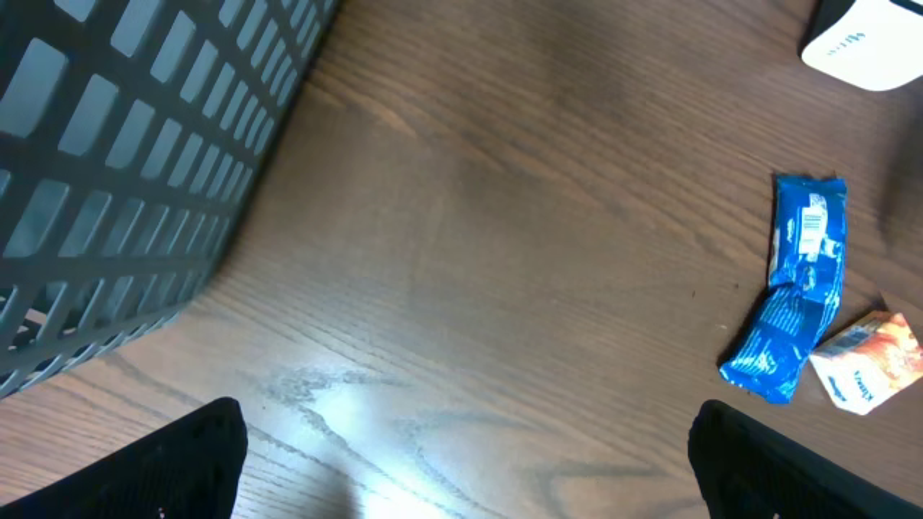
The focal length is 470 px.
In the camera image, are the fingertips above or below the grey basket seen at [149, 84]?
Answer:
Below.
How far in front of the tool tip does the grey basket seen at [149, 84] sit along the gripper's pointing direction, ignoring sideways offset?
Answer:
117 mm.
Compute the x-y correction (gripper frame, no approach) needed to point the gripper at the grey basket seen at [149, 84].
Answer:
Left: 119 mm / up: 55 mm.
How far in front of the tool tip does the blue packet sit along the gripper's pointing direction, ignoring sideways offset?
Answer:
246 mm.
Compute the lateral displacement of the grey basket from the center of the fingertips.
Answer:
Left: 119 mm.
